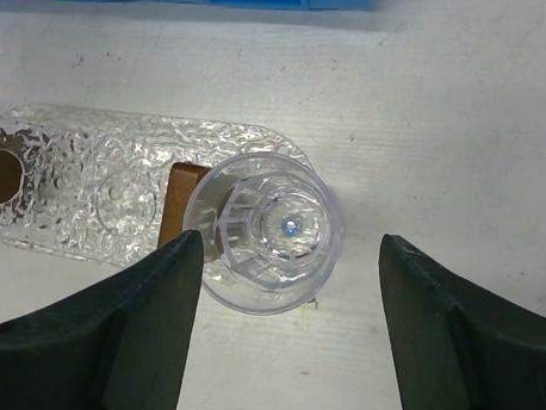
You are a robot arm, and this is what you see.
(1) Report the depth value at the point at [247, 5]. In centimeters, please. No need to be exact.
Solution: Depth: 32 cm.
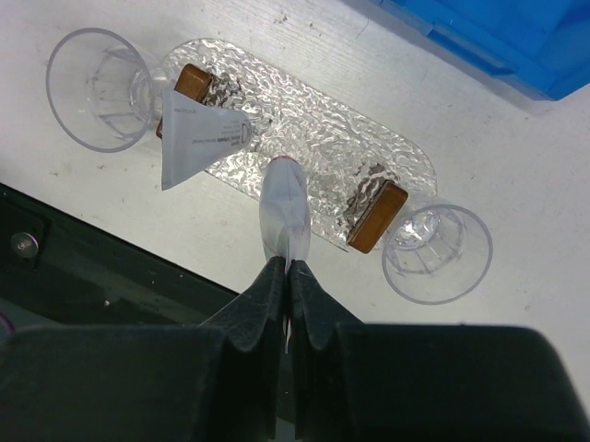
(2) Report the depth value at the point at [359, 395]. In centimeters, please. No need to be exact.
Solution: Depth: 3 cm.
